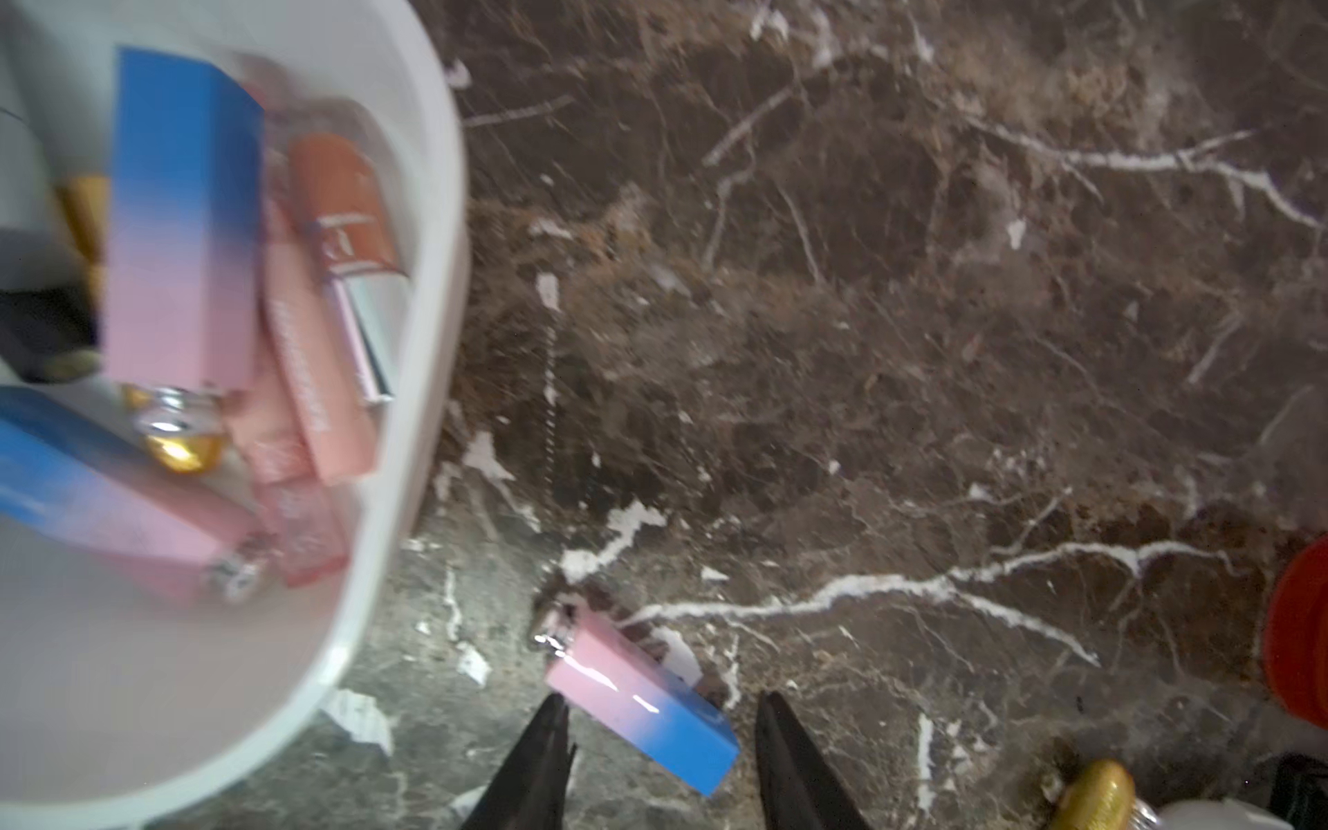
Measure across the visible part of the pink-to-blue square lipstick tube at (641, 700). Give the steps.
Actual span ≈ 8.0 cm
Opposite edges: (537, 621), (729, 768)
Span in pixels = sqrt((729 - 537)^2 + (768 - 621)^2) = 242 px
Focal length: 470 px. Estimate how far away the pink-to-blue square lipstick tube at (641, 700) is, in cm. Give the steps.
Distance from the camera = focal length * actual span / span in pixels = 470 * 8.0 / 242 = 15.5 cm
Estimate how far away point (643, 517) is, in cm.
16.8
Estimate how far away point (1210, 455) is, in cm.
21.7
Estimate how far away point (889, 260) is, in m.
0.18
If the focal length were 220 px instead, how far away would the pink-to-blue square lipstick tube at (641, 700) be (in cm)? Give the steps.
Distance from the camera = focal length * actual span / span in pixels = 220 * 8.0 / 242 = 7.3 cm
